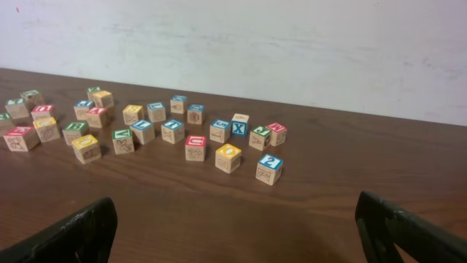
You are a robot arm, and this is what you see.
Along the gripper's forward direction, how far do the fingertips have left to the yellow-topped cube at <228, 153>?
244mm
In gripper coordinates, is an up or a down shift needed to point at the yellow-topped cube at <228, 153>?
down
